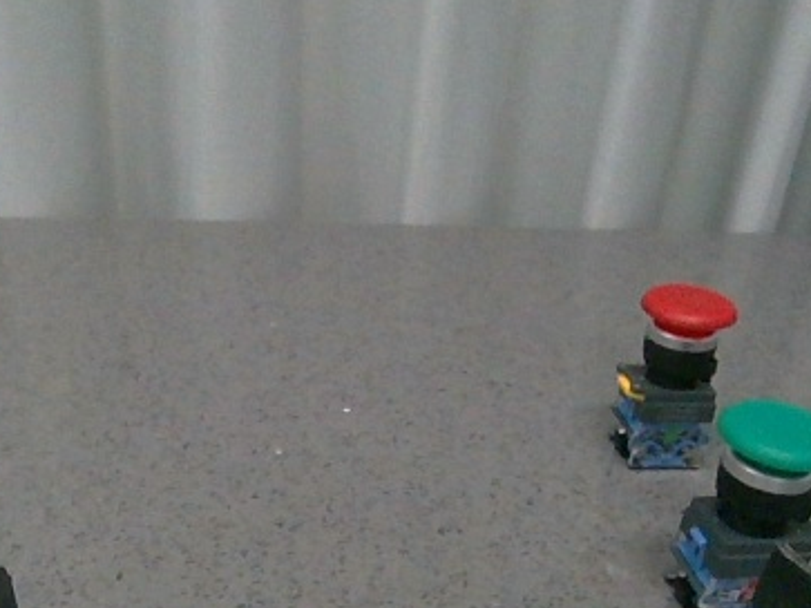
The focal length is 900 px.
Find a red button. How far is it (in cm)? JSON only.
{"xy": [698, 311], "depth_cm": 36.6}
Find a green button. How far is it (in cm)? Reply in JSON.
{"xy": [776, 434], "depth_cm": 28.3}
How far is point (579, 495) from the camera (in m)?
0.380
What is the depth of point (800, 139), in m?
0.667
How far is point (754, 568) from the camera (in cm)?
29.6
